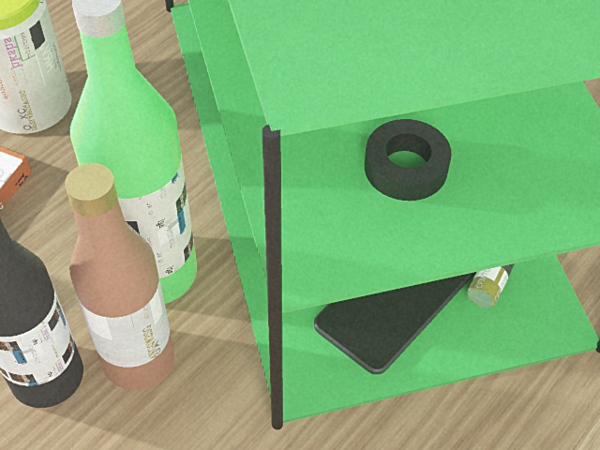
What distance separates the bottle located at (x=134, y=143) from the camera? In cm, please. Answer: 62.4
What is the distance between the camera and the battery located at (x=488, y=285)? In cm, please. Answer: 76.0
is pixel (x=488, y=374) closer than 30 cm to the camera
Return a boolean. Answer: false
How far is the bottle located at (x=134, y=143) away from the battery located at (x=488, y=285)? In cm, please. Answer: 32.3
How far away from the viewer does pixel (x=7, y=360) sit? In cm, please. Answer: 65.9
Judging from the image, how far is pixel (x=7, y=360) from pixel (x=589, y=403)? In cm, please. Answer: 45.5
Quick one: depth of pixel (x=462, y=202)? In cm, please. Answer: 63.0
